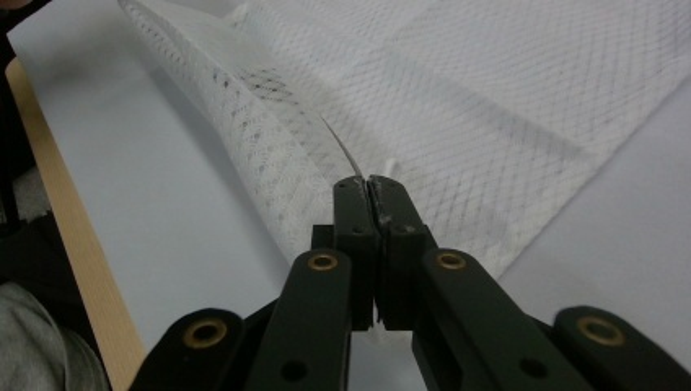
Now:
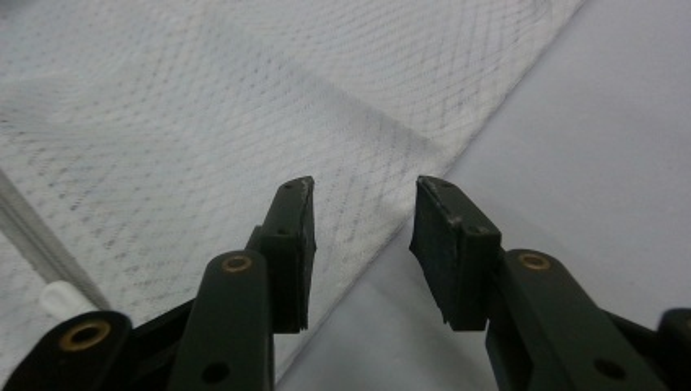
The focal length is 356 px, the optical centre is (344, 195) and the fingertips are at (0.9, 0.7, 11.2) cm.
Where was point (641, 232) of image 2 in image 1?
out of view
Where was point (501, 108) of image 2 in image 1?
[642, 128]
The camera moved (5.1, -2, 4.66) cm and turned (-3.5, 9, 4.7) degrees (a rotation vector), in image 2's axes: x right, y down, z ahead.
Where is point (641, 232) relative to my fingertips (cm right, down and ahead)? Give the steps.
Same point in image 1: out of view, so can't triangulate
Estimated depth ≈ 11.2 cm
Right of the camera = (x − centre x) × depth / focal length = (641 − 344) × 11.2 / 356 = 9.3 cm
Down from the camera = (y − centre y) × depth / focal length = (232 − 195) × 11.2 / 356 = 1.2 cm
Offset = (right, down, depth) − fingertips = (9.3, 1.2, 11.2) − (0.9, 0.7, 11.2) = (8.4, 0.5, 0.0) cm
Is that point where the fingertips would close? no
